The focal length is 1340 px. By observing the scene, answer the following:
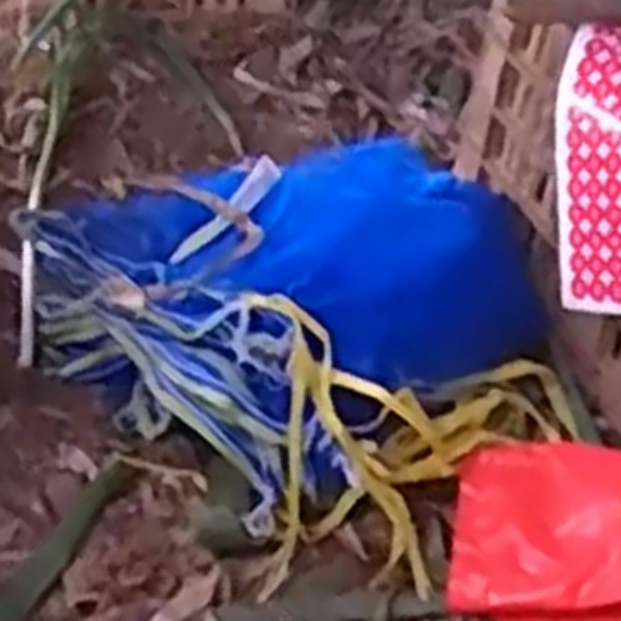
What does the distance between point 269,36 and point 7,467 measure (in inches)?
27.82

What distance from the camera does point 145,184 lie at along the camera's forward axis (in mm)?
1432

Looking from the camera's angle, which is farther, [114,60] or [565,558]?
[114,60]

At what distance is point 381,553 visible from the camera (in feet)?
3.62

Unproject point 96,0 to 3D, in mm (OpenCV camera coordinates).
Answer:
(-252, -364, 1563)

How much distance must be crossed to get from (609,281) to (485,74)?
290 millimetres

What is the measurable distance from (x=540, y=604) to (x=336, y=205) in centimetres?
41.2

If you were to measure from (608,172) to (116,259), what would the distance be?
0.46 metres

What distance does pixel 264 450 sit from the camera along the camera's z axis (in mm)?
1086

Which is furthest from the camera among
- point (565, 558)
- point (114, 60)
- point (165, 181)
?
point (114, 60)

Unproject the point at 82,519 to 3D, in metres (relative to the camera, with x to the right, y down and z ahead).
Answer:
(-0.180, 0.165, 1.072)

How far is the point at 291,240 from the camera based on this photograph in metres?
1.19

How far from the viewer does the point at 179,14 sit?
1597 mm

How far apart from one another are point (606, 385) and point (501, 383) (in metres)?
0.12

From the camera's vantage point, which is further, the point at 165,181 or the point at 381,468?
the point at 165,181

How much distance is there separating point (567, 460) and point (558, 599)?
11.4 cm

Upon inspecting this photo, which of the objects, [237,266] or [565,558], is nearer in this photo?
[565,558]

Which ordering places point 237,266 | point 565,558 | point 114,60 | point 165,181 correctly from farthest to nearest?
point 114,60
point 165,181
point 237,266
point 565,558

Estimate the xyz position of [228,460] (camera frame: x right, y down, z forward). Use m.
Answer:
(-0.067, 0.122, 1.108)

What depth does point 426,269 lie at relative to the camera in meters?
1.18

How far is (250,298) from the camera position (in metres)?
1.11

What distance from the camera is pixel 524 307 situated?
1.29 metres

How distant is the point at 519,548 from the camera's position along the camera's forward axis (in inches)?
41.66
